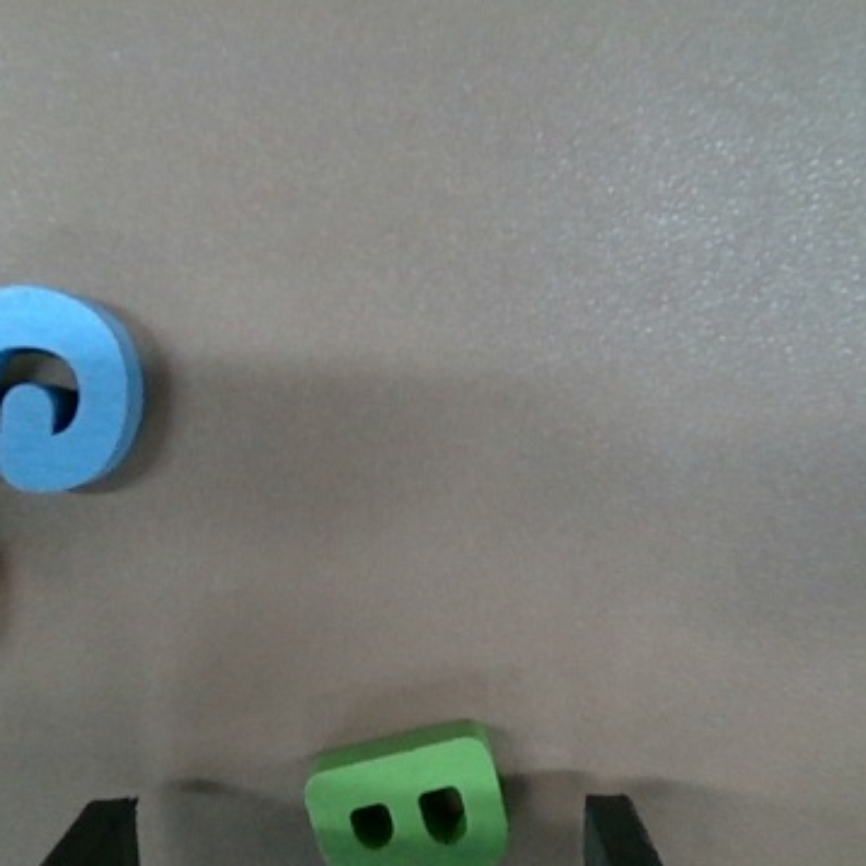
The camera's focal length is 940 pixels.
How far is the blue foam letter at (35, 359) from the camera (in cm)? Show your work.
Actual span: about 3.0 cm
Edge pixels: (35, 289), (35, 489)
Apparent span = 489 - 289 = 200 px
Depth = focal length * actual span / apparent span = 940 * 3.0 / 200 = 14.1 cm
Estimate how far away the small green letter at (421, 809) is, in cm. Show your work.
Actual span: about 3.0 cm
Edge pixels: (318, 836), (499, 790)
Apparent span = sqrt((499 - 318)^2 + (836 - 790)^2) = 187 px
Depth = focal length * actual span / apparent span = 940 * 3.0 / 187 = 15.1 cm
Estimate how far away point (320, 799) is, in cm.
15.0
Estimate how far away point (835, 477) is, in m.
0.148
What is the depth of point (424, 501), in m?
0.150
